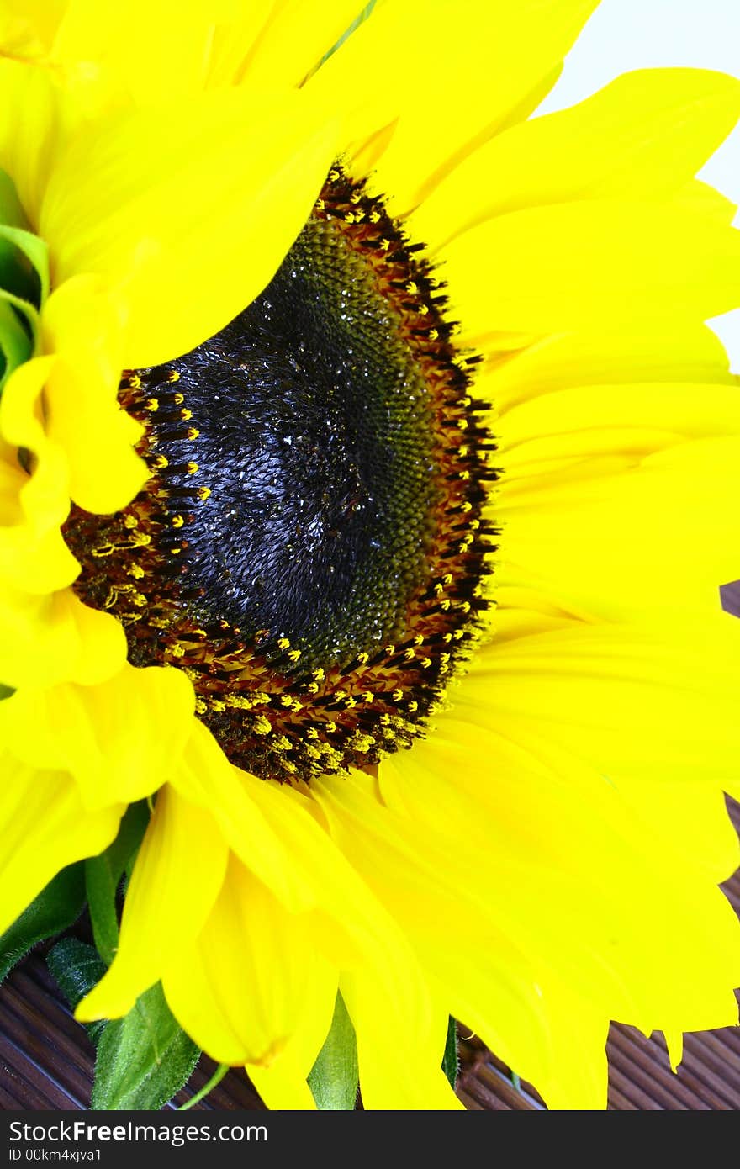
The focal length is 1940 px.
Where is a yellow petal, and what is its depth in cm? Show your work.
Pixel: (186, 208)
Edges: (57, 281), (322, 110)
Span in pixels = √((322 - 57)² + (281 - 110)²) = 315 px
Physical span ≈ 3.8 cm
Depth = focal length × physical span / span in pixels = 1940 × 3.8 / 315 = 23.4 cm
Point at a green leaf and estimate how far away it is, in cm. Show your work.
Pixel: (110, 879)
Edges: (98, 953), (131, 805)
Span in pixels = √((131 - 98)² + (953 - 805)²) = 152 px
Physical span ≈ 2.1 cm
Depth = focal length × physical span / span in pixels = 1940 × 2.1 / 152 = 26.8 cm
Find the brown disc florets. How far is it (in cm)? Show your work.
Pixel: (309, 504)
Edges: (262, 775), (360, 186)
Span in pixels = √((360 - 262)² + (775 - 186)²) = 597 px
Physical span ≈ 9.1 cm
Depth = focal length × physical span / span in pixels = 1940 × 9.1 / 597 = 29.6 cm
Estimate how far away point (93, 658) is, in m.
0.245
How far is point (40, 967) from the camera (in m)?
0.328
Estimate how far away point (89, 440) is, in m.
0.228
